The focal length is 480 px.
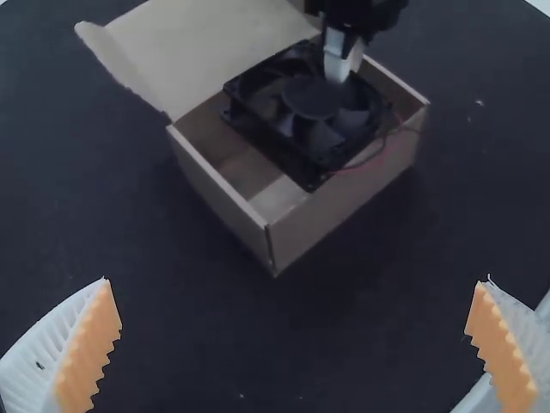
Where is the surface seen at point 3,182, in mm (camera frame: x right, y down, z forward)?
(-345, -38, 453)

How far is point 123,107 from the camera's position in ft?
1.620

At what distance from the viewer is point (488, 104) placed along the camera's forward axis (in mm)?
482

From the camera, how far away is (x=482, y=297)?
12.3 centimetres

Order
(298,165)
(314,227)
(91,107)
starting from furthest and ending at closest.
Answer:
(91,107) → (314,227) → (298,165)

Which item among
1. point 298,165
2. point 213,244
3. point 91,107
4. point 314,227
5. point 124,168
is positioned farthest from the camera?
point 91,107

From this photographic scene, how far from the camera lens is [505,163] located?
443 millimetres

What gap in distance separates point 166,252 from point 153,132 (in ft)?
0.467

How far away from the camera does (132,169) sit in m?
0.451

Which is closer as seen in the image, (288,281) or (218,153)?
(288,281)

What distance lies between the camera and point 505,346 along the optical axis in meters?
0.104

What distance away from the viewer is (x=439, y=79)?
0.500 meters

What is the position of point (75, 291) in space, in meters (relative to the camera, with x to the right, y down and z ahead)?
(-0.204, 0.070, 0.389)

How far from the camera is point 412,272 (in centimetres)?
39.1

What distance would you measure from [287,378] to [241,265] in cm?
10.5

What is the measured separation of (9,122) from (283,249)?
16.45 inches

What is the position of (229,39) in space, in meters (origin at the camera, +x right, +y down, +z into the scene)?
(-0.059, -0.155, 0.389)

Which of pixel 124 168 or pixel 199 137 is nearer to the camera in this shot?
pixel 199 137

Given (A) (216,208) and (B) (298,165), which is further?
(A) (216,208)

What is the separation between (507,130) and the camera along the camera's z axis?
46.4 centimetres

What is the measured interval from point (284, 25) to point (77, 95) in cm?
28.3

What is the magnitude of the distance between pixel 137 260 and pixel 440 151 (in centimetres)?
30.8

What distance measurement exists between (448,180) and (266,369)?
0.242 m
